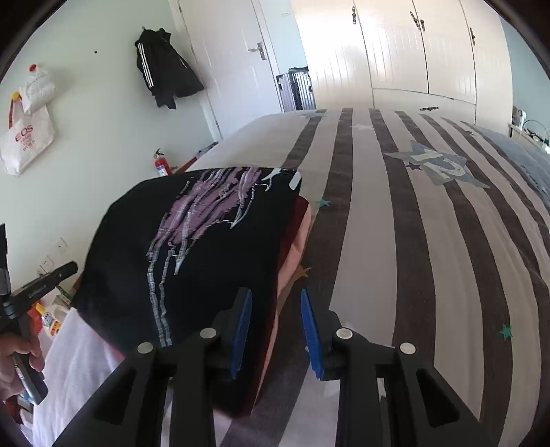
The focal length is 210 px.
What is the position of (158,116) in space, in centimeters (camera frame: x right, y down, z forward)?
(-103.5, -106.7, 143.2)

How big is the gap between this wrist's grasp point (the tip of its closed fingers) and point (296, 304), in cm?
6.1

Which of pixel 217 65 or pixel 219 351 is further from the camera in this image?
pixel 217 65

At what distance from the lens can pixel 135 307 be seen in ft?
0.447

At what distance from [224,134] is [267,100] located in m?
0.660

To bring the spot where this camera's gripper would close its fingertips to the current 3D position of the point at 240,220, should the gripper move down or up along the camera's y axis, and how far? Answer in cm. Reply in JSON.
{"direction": "up", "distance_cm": 5.0}

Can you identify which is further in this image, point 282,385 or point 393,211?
point 393,211

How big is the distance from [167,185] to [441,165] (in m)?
0.473

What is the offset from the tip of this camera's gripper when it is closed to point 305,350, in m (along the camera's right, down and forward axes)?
(0.022, 0.054, 0.020)

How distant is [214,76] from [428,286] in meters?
2.345

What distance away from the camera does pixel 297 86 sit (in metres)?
1.203

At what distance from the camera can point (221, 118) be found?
6.467 ft

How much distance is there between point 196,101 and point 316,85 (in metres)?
1.374

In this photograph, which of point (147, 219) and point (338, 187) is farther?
point (338, 187)

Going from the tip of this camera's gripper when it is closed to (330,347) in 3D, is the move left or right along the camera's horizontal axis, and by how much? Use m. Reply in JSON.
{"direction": "right", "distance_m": 0.020}

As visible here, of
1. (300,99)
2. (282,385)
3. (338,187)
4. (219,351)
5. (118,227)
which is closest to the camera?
(219,351)

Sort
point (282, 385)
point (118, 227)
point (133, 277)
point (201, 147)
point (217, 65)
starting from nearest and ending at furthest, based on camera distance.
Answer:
point (282, 385)
point (133, 277)
point (118, 227)
point (217, 65)
point (201, 147)

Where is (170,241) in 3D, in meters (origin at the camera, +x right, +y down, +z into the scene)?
(-0.095, 0.004, 0.173)

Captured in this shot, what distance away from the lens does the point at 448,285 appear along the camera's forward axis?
5.96 inches

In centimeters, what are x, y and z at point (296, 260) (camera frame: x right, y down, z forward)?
(2.1, 2.4, 20.9)

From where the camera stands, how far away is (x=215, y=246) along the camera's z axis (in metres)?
0.159

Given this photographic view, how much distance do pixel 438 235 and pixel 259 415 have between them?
0.262 meters

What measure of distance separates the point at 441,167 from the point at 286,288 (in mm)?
371

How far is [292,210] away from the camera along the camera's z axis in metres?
0.187

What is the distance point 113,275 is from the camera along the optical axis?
160 mm

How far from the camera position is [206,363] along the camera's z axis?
62 mm

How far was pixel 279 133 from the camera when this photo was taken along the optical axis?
557 millimetres
